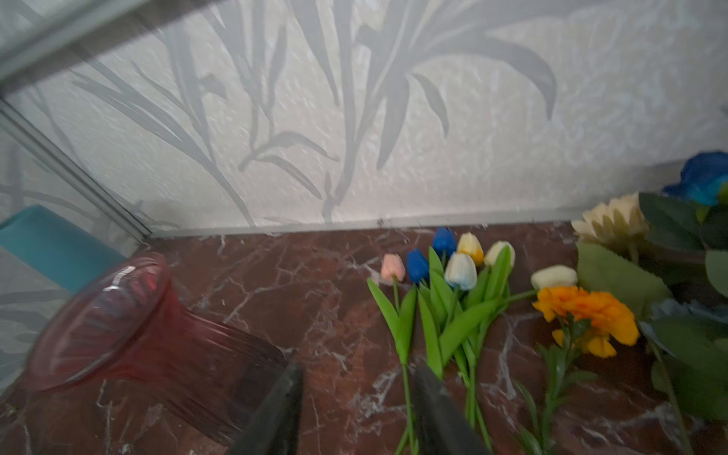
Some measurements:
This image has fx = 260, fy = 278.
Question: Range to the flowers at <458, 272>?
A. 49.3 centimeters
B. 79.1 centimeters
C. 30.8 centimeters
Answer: C. 30.8 centimeters

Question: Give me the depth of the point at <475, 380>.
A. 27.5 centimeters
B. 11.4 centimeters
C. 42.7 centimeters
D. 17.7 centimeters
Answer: A. 27.5 centimeters

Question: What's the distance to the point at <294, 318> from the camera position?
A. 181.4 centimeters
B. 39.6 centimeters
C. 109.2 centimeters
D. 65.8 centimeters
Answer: B. 39.6 centimeters

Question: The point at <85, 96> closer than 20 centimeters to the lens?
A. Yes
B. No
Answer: B. No

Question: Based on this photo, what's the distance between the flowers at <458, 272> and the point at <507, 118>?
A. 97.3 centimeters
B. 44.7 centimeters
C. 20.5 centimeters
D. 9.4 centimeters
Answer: C. 20.5 centimeters

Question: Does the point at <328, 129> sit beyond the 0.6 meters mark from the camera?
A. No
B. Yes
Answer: A. No

